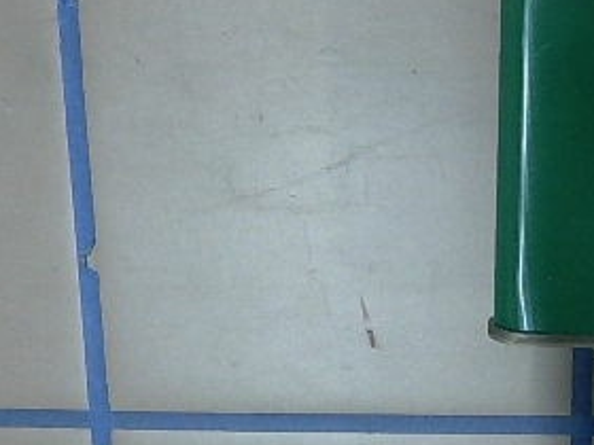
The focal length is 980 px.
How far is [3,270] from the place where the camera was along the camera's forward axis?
51.2cm

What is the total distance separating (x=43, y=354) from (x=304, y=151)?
17.0 cm

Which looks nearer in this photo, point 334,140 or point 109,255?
point 334,140

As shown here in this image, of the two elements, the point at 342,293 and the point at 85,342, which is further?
the point at 85,342

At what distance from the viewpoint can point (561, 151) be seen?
1.215ft

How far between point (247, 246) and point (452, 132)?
0.374 ft

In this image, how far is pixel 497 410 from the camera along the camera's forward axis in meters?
0.476

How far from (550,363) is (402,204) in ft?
0.345

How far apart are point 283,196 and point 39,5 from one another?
14.3 centimetres

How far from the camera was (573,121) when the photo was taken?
367 millimetres

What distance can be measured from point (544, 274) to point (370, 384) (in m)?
0.136

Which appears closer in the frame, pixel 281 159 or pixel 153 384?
pixel 281 159

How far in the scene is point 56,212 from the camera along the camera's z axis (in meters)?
0.499

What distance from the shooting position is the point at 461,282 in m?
0.465

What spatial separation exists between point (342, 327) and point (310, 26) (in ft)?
0.476

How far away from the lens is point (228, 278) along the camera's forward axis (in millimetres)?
489

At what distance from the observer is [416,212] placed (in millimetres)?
462

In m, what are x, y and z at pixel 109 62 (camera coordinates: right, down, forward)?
(-0.087, -0.075, 0.476)

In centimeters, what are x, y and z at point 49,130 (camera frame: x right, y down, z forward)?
(-11.6, -4.4, 48.9)

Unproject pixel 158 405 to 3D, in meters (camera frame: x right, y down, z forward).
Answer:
(-0.068, 0.091, 0.512)

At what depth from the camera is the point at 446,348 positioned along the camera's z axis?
47.4 cm
